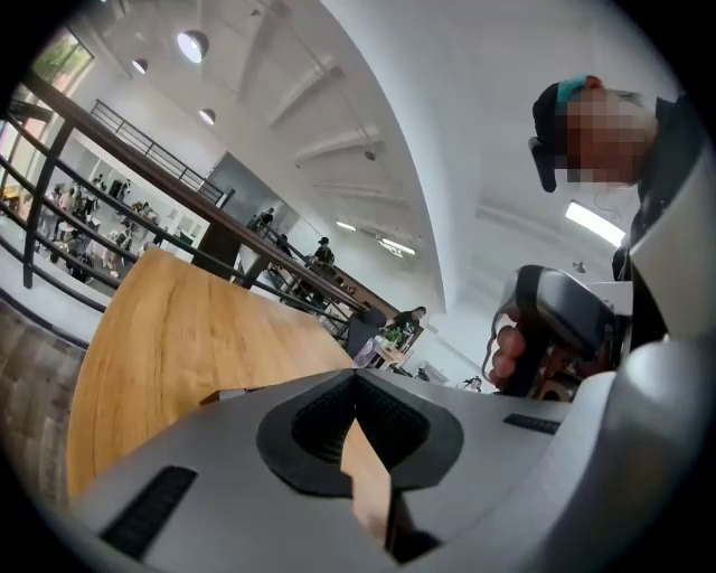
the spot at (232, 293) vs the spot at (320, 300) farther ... the spot at (320, 300)
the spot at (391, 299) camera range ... 17.9 feet
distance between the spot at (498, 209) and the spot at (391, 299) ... 12.9 feet
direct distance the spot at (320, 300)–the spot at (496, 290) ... 14.3 feet
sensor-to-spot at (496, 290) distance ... 12.0 feet
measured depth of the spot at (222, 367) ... 1.0 feet
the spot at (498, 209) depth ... 6.7 feet
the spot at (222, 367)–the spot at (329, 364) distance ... 1.5 feet
